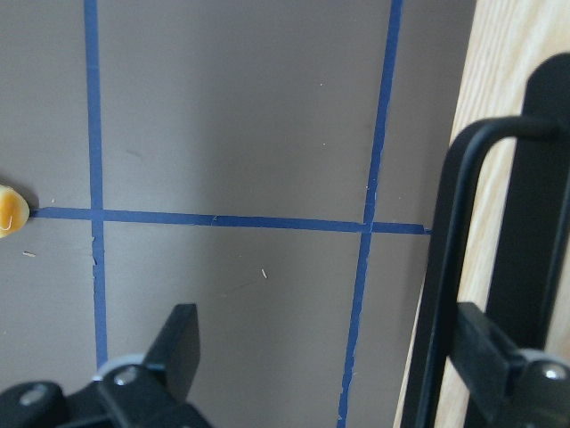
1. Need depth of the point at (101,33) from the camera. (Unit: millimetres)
323
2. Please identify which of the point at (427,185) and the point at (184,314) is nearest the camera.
point at (184,314)
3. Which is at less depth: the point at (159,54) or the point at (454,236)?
point at (454,236)
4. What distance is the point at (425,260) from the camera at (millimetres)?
399
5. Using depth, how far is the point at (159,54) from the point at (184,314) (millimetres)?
264
